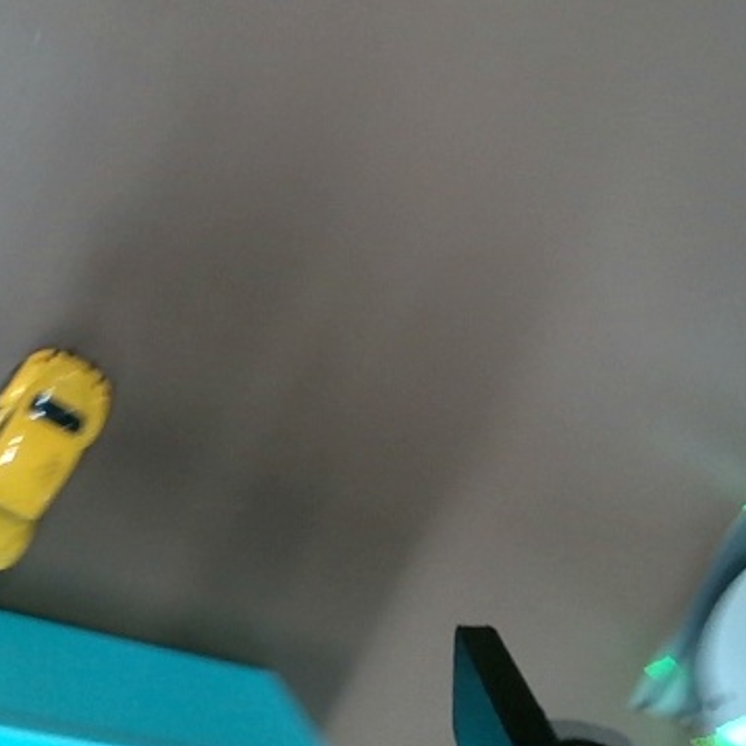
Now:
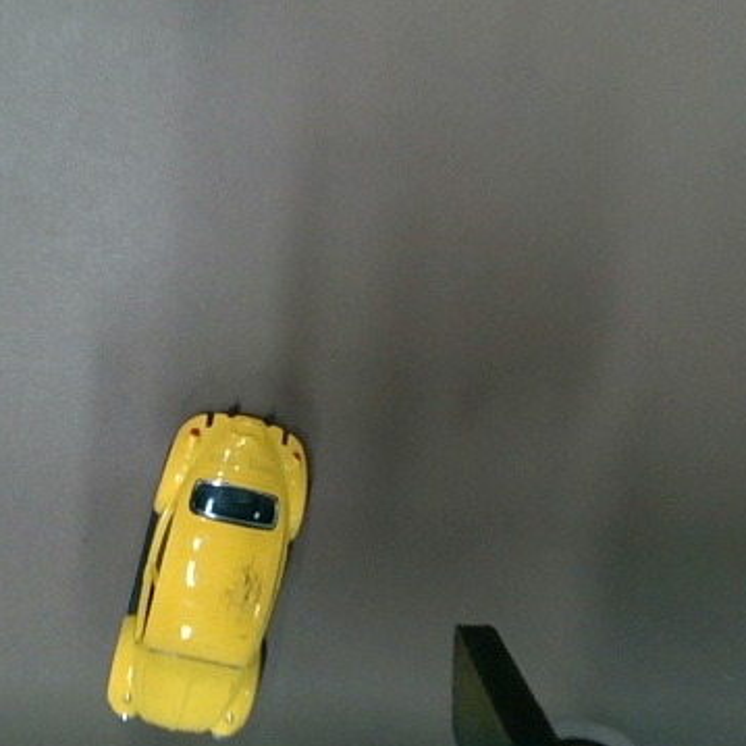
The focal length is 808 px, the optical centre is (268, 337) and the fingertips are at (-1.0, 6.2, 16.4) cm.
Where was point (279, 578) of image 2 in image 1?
[71, 470]
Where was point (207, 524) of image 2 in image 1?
[34, 423]
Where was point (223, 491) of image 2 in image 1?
[51, 404]
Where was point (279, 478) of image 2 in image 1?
[90, 406]
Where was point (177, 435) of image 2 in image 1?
[28, 358]
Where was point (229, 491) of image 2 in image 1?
[55, 405]
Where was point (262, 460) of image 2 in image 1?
[83, 390]
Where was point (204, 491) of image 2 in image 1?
[38, 401]
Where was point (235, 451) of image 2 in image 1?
[66, 380]
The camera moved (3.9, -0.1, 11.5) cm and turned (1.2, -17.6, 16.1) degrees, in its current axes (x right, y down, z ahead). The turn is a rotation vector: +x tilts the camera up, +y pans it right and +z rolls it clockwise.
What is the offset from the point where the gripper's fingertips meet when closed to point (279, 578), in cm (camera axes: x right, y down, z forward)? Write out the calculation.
In image 1: (71, 470)
Lens distortion: small
Corrected for the turn = (71, 470) rotated by (-1.2, 17.6, -16.1) degrees = (366, 499)
Disparity in x = 366 − 279 = 87 px
Pixels from centre = 366 − 268 = 98 px
Depth = (focal length × move right − pixels from centre × move ahead) / disparity = (808 × 3.9 − 98 × 11.5) / 87 = (3151.2 − 1127) / 87 = 2024.2 / 87 = 23.3 cm
Right of the camera = (x − centre x) × depth / focal length = (279 − 268) × 23.3 / 808 = 0.3 cm
Down from the camera = (y − centre y) × depth / focal length = (578 − 337) × 23.3 / 808 = 6.9 cm
From the fingertips = (right, down, depth) − fingertips = (0.3, 6.9, 23.3) − (-1.0, 6.2, 16.4) = (1.3, 0.7, 6.9) cm
Between the fingers? no
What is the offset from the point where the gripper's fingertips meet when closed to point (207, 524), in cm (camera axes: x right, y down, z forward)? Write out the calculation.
In image 1: (34, 423)
Lens distortion: small
Corrected for the turn = (34, 423) rotated by (-1.2, 17.6, -16.1) degrees = (319, 462)
Disparity in x = 319 − 207 = 112 px
Pixels from centre = 319 − 268 = 51 px
Depth = (focal length × move right − pixels from centre × move ahead) / disparity = (808 × 3.9 − 51 × 11.5) / 112 = (3151.2 − 586.5) / 112 = 2564.7 / 112 = 22.9 cm
Right of the camera = (x − centre x) × depth / focal length = (207 − 268) × 22.9 / 808 = -1.7 cm
Down from the camera = (y − centre y) × depth / focal length = (524 − 337) × 22.9 / 808 = 5.3 cm
From the fingertips = (right, down, depth) − fingertips = (-1.7, 5.3, 22.9) − (-1.0, 6.2, 16.4) = (-0.7, -0.9, 6.5) cm
Between the fingers? no
